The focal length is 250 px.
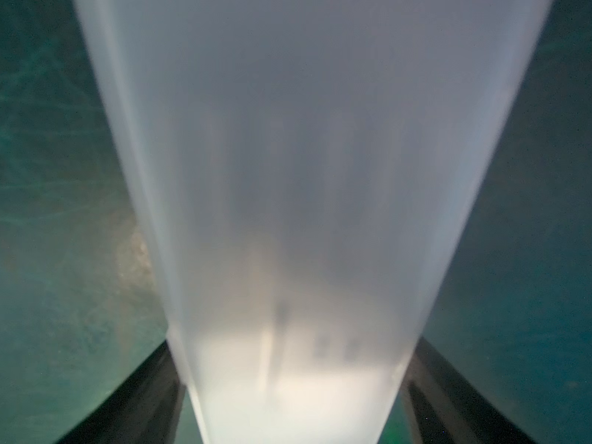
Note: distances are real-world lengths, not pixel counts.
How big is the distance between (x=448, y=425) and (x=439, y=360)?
0.055 feet

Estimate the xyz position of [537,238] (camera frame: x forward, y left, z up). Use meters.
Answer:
(0.088, -0.080, -0.005)

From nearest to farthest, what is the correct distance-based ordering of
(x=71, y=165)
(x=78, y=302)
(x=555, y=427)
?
(x=71, y=165) < (x=78, y=302) < (x=555, y=427)

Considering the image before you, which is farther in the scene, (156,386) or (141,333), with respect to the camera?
(141,333)

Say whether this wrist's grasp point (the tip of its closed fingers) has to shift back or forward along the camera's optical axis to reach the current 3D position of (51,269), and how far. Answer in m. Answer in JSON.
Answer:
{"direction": "back", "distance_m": 0.020}

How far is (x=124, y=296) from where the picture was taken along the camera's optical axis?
3.35 inches

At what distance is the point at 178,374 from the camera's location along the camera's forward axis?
9.0cm

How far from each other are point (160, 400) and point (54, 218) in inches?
2.34

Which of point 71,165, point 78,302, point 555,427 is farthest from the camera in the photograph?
point 555,427

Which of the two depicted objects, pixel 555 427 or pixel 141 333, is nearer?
pixel 141 333

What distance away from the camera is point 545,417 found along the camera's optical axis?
0.150 m

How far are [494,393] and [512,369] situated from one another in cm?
1.8

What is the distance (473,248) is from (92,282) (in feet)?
0.424

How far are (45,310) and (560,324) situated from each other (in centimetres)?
20.1

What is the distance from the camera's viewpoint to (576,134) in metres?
0.072

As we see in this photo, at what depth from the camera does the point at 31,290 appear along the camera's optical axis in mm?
81

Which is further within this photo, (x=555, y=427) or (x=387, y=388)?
(x=555, y=427)

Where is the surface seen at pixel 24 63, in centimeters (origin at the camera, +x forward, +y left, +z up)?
(5.1, 6.1, 3.3)

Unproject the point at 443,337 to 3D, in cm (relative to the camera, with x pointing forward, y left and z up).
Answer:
(11.0, -6.1, -4.5)

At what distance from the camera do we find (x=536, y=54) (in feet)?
0.203

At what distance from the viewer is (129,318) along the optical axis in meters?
0.090

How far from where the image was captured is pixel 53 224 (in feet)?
0.230

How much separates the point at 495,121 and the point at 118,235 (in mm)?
111

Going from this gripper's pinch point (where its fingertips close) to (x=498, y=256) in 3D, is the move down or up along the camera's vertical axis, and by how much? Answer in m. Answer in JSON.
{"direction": "up", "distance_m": 0.036}

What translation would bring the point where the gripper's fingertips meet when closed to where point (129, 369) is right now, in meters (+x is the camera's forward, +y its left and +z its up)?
(0.006, 0.065, -0.011)

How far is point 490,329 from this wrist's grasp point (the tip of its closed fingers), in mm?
86

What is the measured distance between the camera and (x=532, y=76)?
64 mm
